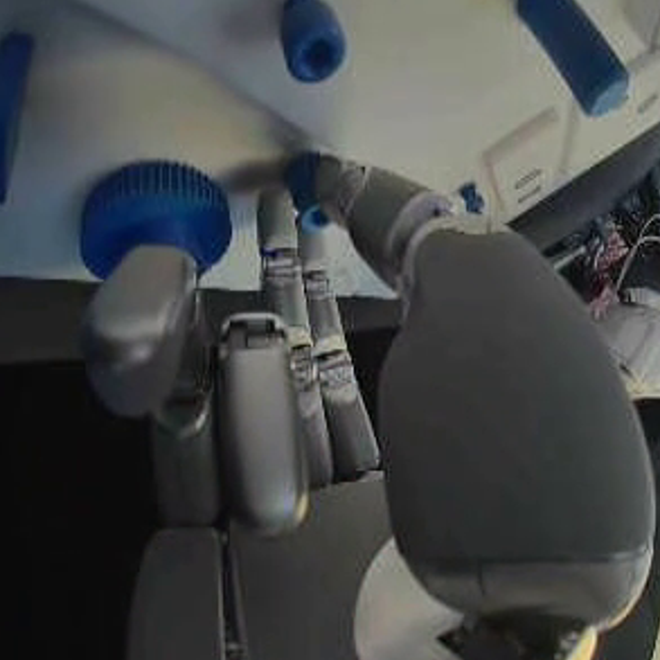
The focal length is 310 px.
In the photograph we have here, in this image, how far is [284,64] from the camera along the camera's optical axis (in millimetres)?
70

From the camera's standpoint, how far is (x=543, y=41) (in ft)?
0.190

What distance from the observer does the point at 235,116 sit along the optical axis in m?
0.088

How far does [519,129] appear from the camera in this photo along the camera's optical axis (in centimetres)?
13.8

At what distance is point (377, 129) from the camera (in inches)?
4.27

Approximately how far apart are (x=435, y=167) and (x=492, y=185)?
0.075 m

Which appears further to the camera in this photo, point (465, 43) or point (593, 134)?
point (593, 134)

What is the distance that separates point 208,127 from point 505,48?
0.108 m

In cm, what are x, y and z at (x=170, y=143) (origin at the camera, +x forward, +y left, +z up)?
(8.8, 5.5, 4.8)

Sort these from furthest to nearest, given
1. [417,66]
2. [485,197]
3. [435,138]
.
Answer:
[485,197] > [435,138] > [417,66]

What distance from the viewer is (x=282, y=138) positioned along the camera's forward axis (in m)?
0.104

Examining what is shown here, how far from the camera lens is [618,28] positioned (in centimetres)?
7.2

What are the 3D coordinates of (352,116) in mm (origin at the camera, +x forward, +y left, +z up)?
(98, -6, 61)

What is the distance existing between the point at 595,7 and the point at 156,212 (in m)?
0.191

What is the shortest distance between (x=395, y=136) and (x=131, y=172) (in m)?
0.104

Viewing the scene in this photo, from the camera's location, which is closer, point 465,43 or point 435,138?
point 465,43

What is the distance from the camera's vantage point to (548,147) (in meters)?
0.158

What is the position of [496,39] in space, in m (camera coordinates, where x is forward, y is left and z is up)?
(0.074, -0.055, 0.081)

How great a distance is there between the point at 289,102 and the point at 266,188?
4.7 centimetres

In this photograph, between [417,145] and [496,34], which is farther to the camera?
[417,145]

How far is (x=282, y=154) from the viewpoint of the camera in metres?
0.112

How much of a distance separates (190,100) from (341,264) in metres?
0.163

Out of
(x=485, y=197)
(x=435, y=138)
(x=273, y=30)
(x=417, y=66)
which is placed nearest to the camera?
(x=273, y=30)
